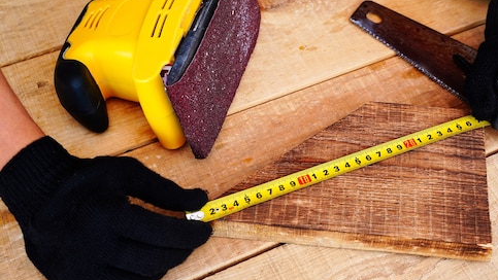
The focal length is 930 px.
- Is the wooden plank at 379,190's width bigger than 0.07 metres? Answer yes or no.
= yes
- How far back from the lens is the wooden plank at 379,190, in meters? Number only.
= 0.790
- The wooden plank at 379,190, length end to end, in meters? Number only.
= 0.230
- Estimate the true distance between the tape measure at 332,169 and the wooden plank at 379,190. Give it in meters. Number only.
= 0.045
